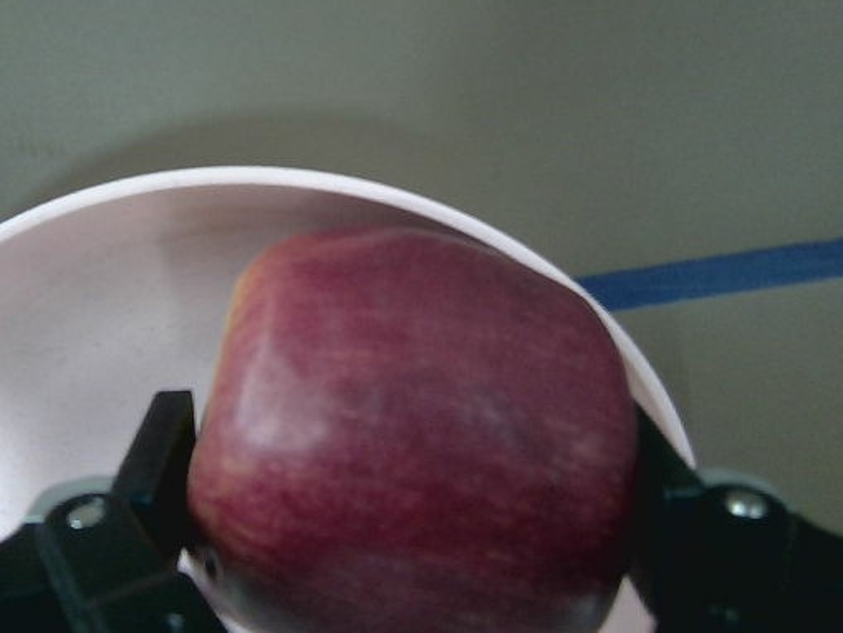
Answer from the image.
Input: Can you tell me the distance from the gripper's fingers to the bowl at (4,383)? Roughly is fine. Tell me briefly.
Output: The bowl lies roughly 9 centimeters from the fingertips.
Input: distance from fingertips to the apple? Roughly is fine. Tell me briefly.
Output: The apple sits 5 centimeters from the gripper's fingertips.
